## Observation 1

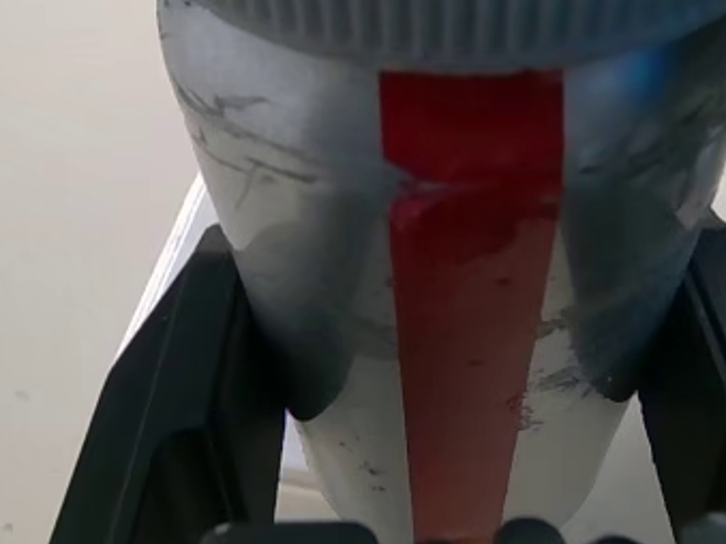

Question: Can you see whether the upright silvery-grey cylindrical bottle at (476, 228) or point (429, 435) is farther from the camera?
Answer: point (429, 435)

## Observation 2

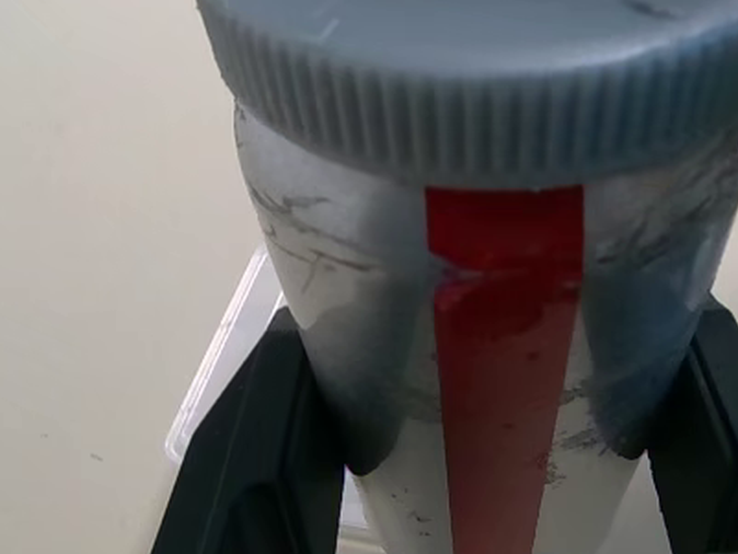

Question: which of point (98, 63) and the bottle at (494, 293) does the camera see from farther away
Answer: point (98, 63)

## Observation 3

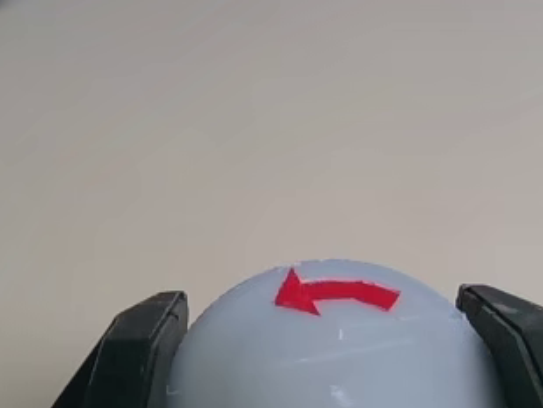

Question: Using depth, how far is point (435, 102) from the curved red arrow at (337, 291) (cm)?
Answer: around 55.8cm

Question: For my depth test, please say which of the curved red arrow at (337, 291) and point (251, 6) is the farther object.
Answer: point (251, 6)

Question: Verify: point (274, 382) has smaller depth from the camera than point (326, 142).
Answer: yep

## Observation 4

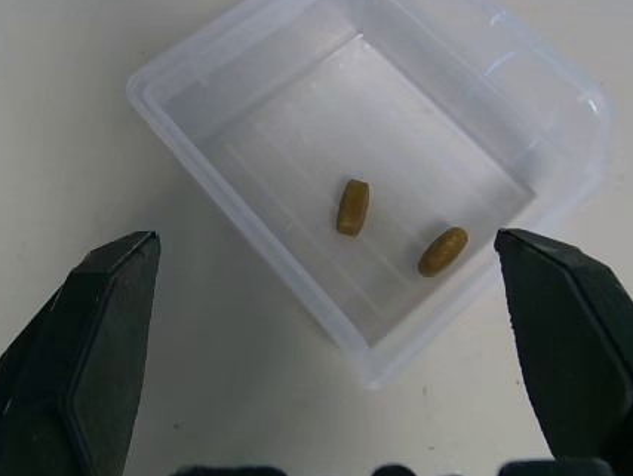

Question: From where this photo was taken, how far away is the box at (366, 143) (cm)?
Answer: around 20.7cm

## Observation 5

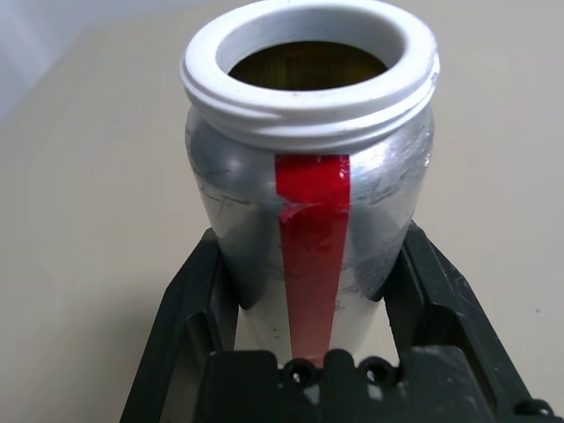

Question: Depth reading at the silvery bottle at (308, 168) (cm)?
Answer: around 6.0cm

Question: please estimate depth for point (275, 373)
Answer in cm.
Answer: around 6.1cm

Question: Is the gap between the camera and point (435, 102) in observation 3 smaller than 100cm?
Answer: yep

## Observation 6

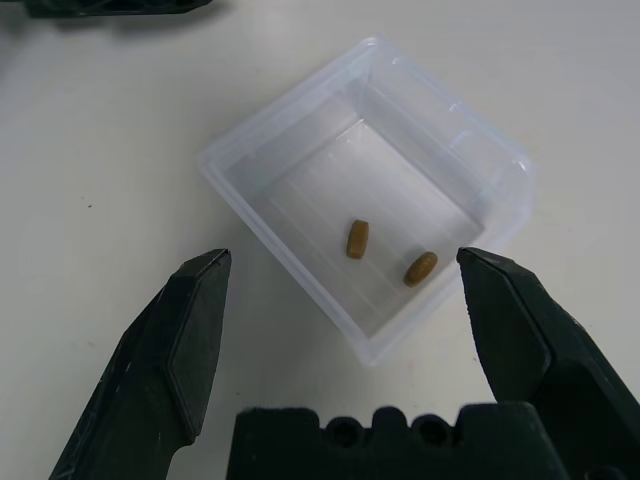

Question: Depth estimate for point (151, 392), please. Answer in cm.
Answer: around 7.7cm

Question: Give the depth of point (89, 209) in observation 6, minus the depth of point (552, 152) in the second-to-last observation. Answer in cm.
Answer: -6.7cm

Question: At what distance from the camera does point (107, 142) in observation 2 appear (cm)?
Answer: around 38.9cm

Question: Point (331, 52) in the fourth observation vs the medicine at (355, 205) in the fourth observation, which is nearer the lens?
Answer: the medicine at (355, 205) in the fourth observation

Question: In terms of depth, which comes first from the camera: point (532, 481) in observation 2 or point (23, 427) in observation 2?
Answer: point (532, 481) in observation 2

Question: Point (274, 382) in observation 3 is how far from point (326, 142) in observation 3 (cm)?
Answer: around 50.2cm

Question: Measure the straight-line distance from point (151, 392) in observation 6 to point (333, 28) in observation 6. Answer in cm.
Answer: around 24.5cm

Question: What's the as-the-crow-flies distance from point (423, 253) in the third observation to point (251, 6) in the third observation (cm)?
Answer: around 48.6cm

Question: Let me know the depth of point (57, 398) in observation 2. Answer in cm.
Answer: around 28.6cm

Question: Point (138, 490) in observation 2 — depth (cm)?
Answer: around 25.6cm

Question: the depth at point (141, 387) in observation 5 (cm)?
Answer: around 6.5cm

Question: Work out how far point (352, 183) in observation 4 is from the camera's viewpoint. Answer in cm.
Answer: around 19.4cm

